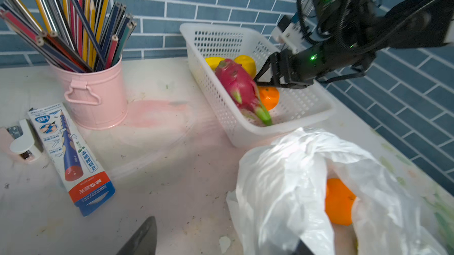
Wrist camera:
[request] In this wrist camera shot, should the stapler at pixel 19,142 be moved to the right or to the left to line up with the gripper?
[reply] right
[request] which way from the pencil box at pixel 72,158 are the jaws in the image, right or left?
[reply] right
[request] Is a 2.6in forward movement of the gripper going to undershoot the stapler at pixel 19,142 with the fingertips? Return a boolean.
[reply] true
